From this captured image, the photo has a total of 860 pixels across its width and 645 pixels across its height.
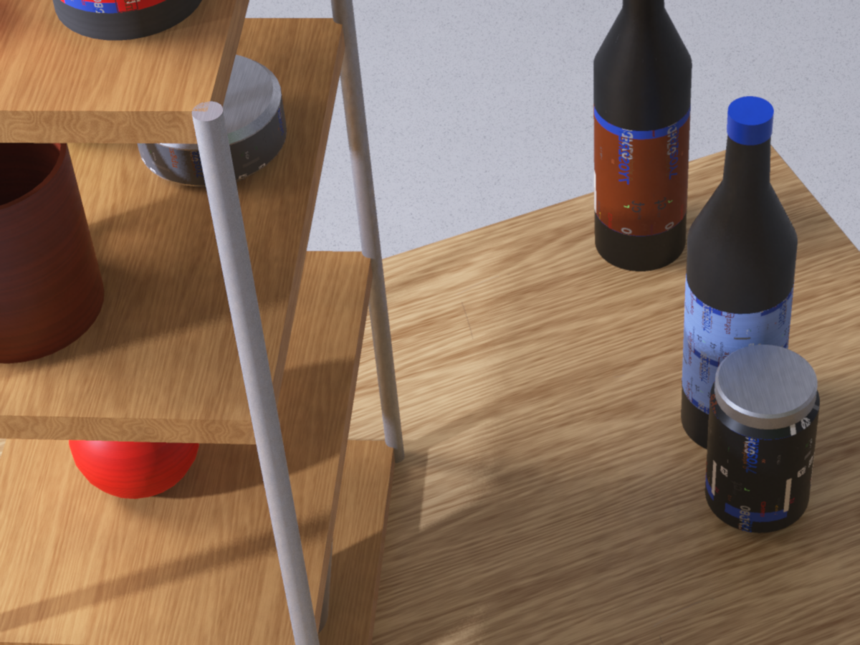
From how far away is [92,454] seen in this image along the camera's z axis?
1.15 meters

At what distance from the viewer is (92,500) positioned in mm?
1197

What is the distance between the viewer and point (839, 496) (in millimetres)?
1434

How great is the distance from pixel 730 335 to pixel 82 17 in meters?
0.65

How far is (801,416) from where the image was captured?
1.33 metres

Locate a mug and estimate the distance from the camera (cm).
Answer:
(44, 254), 96.8 cm

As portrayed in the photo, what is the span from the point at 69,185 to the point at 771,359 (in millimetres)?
577

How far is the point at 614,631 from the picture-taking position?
4.472 ft

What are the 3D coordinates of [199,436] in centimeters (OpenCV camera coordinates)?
(-11.5, 5.7, 98.0)

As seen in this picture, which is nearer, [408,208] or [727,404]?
[727,404]

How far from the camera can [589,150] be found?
2.78m

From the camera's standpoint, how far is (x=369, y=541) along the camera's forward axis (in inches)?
55.52

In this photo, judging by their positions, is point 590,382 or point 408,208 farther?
point 408,208

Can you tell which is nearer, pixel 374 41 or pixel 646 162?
pixel 646 162

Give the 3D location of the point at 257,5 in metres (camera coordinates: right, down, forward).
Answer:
(-0.272, -0.500, 3.083)

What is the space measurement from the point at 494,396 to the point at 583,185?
1.24 m

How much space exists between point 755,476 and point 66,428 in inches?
22.11

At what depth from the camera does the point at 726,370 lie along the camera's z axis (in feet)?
4.45

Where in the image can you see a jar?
(761, 438)
